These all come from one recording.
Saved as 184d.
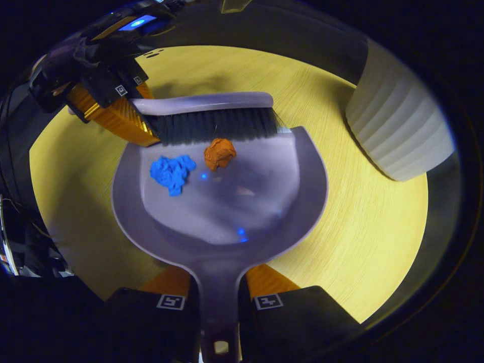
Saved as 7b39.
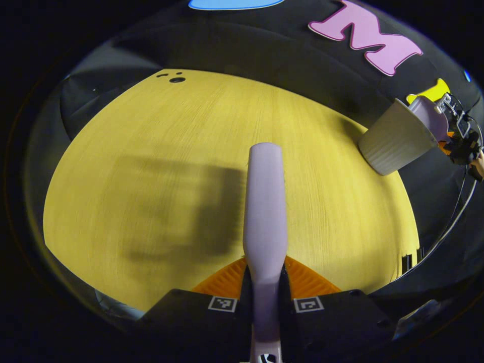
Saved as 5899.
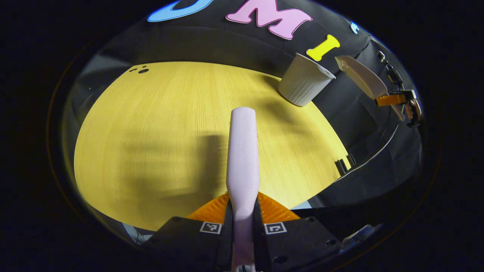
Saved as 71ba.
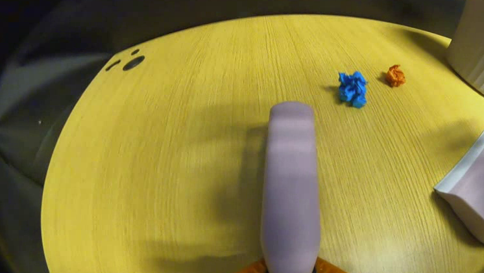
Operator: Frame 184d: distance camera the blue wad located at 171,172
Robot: Depth: 6.2 inches.
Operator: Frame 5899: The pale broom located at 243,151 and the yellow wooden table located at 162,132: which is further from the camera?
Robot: The yellow wooden table is deeper.
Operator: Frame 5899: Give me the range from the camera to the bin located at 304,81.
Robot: Approximately 15.4 inches.
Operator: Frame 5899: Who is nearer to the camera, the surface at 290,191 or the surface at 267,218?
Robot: It looks like the surface at 267,218 is nearer.
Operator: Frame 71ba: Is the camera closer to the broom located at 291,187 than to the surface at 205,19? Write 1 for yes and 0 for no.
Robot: 1
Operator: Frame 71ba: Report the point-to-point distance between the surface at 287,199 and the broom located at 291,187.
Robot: My estimate is 0.3 inches.
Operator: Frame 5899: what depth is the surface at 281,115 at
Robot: It's 16.2 inches away.
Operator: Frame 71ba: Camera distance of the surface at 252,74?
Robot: About 10.9 inches.
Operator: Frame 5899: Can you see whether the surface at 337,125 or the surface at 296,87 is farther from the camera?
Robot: The surface at 337,125, by depth.
